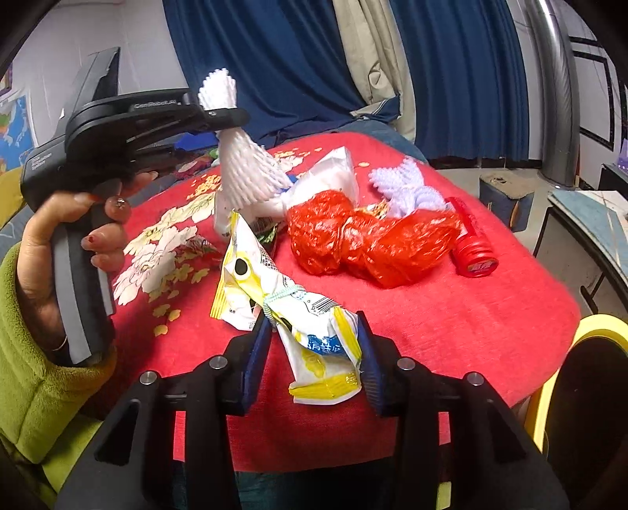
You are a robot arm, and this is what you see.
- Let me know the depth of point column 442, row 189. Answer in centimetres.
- ~26.8 centimetres
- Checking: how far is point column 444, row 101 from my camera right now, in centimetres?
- ~128.5 centimetres
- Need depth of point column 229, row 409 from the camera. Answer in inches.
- ~2.4 inches
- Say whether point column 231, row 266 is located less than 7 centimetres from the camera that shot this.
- no
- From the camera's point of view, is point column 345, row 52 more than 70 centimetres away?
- yes
